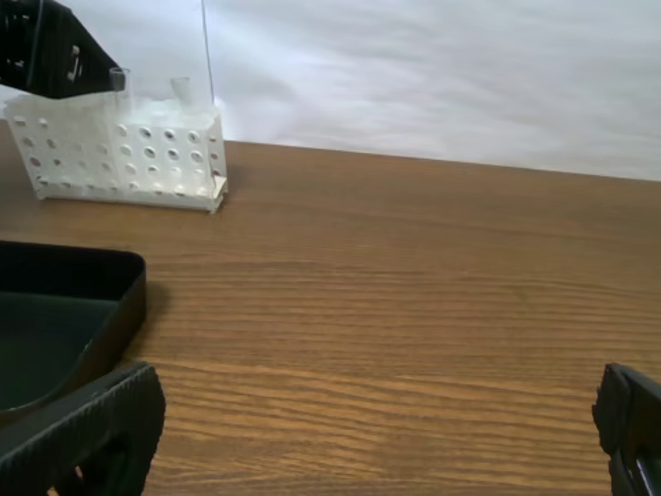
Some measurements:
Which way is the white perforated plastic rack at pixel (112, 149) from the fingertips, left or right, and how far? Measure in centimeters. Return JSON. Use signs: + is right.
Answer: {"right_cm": -26}
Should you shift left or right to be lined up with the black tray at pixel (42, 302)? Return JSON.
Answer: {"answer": "left"}
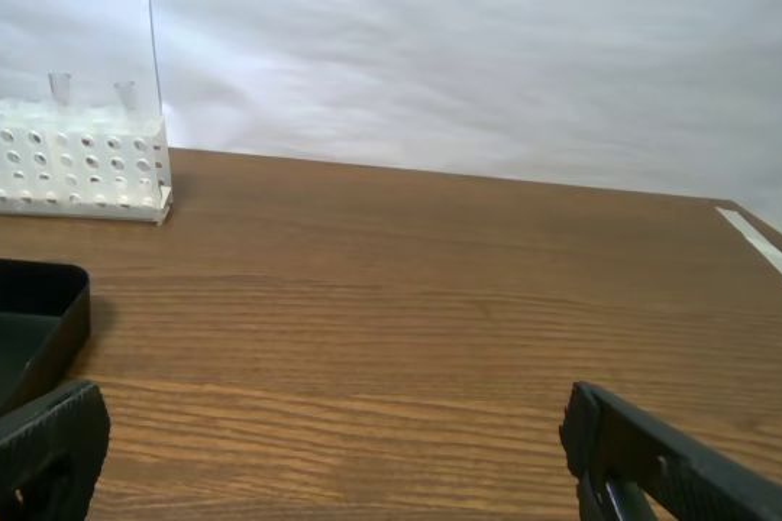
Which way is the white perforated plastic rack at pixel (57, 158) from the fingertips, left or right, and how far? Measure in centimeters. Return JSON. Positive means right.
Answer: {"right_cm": -26}
